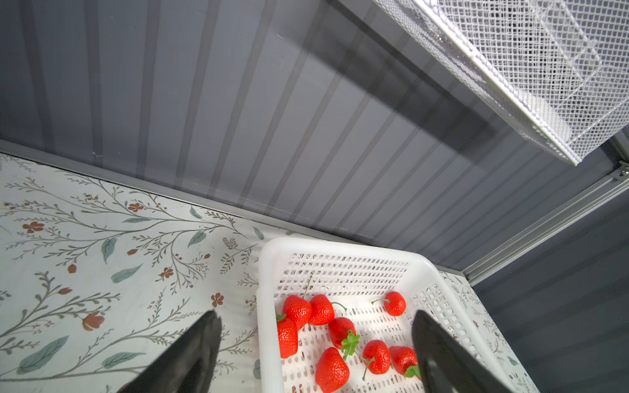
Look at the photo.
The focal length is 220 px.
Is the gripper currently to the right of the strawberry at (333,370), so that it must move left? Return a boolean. false
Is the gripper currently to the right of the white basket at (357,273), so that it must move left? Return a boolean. false
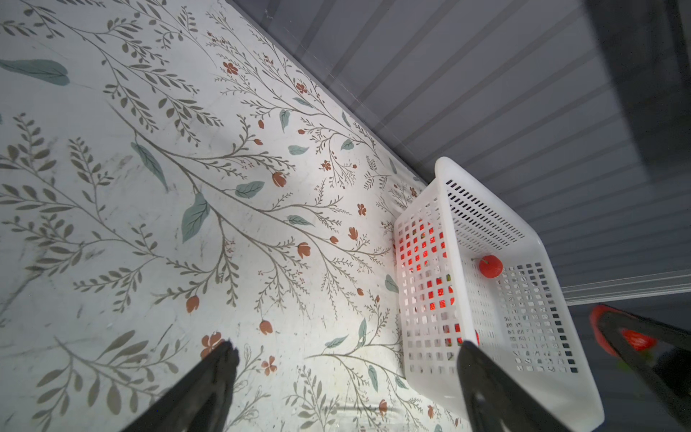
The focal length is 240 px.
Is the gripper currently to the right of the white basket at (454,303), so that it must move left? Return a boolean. false
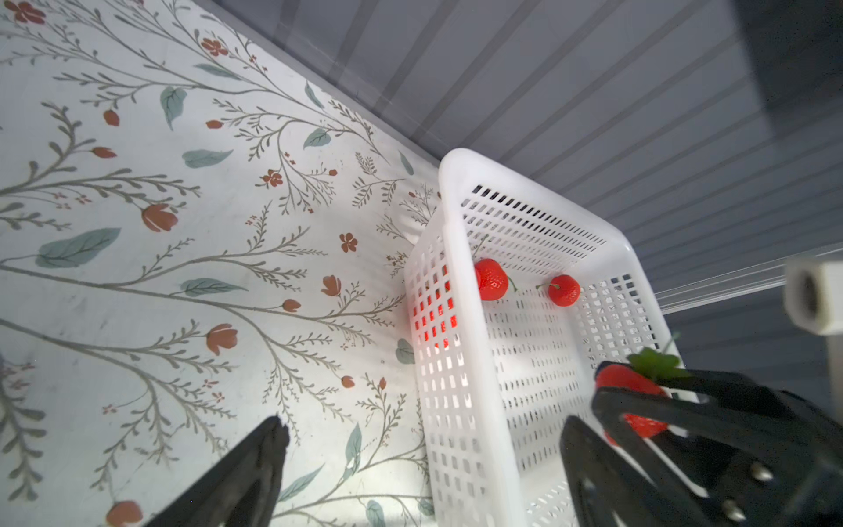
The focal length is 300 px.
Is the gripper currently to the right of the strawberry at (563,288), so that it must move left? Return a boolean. false
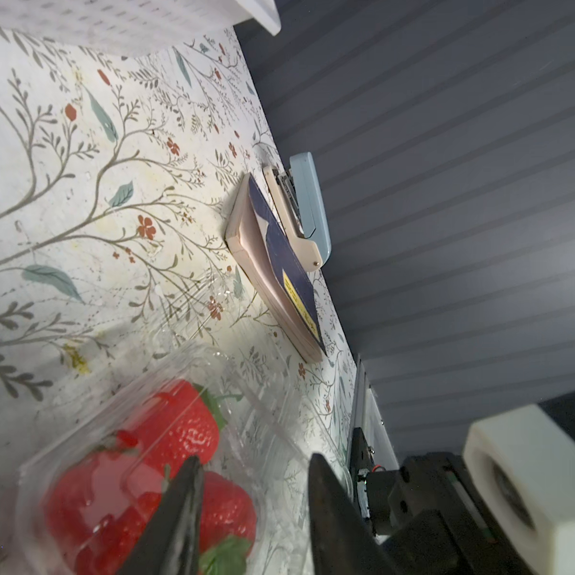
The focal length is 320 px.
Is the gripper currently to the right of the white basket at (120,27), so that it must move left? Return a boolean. true
